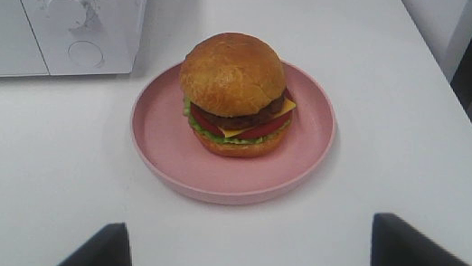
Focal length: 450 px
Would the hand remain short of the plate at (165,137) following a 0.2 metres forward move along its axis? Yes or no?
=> yes
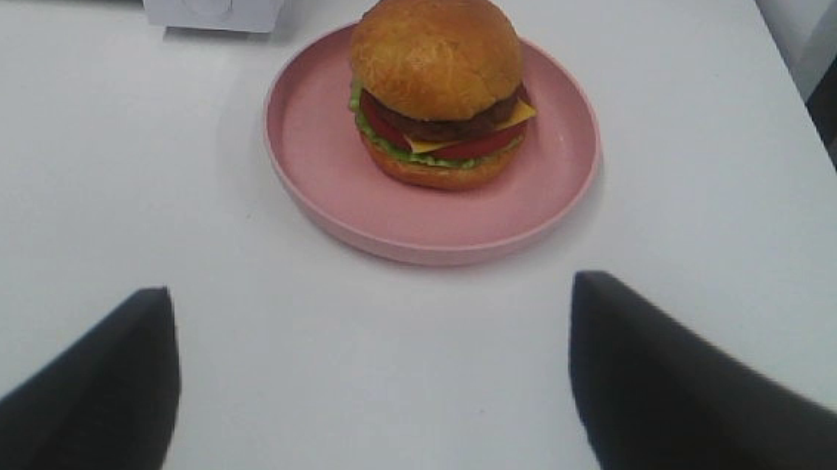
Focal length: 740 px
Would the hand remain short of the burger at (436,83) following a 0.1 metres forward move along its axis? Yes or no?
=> yes
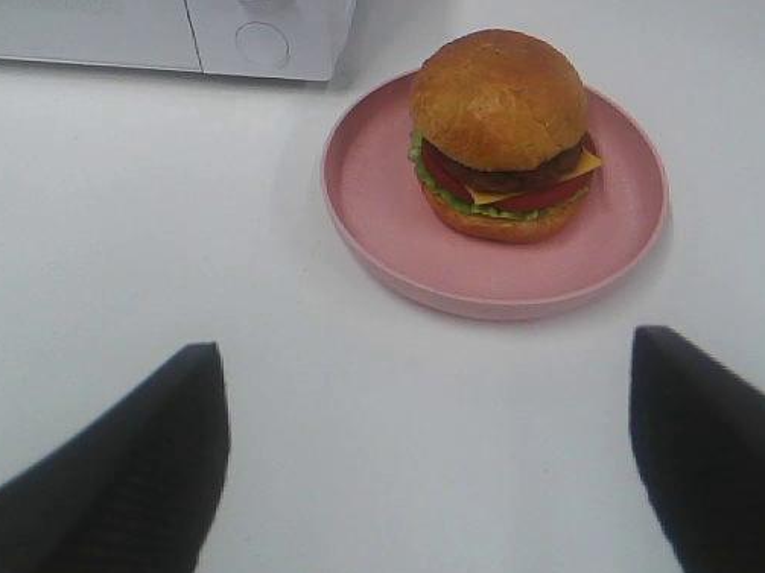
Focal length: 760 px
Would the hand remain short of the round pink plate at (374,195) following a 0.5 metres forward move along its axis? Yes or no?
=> no
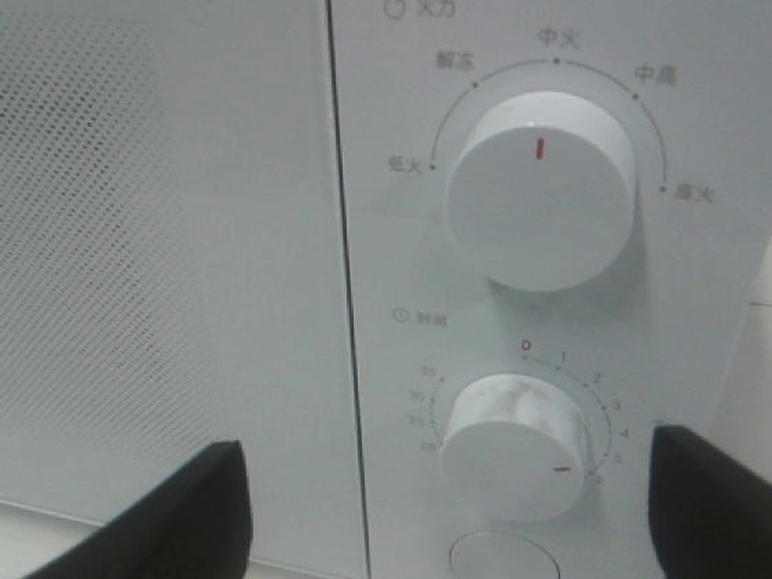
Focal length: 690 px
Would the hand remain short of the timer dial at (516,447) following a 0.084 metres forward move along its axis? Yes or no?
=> no
